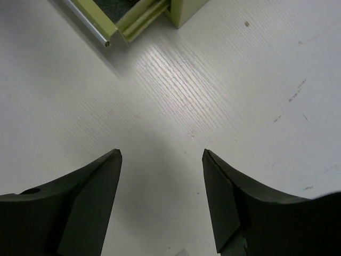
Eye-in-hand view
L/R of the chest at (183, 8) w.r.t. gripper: right
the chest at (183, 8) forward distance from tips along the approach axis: 5.9 in
